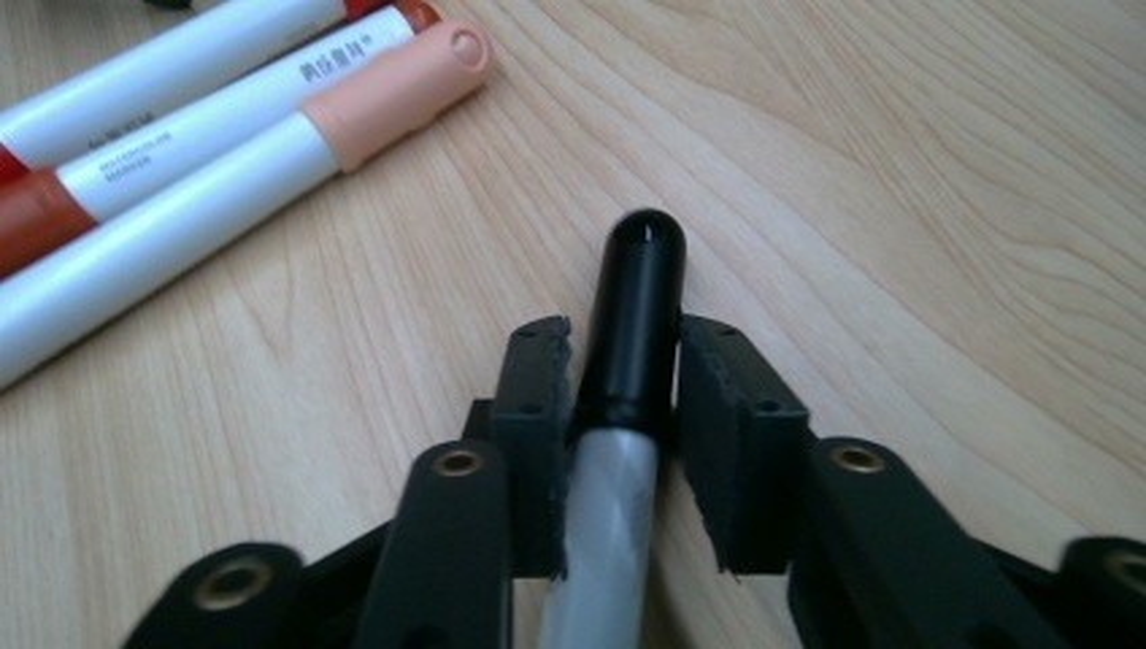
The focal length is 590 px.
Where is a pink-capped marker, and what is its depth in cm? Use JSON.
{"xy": [106, 271], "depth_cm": 11.0}
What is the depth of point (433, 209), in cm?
13.2
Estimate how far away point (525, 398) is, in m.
0.071
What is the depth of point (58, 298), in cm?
10.8
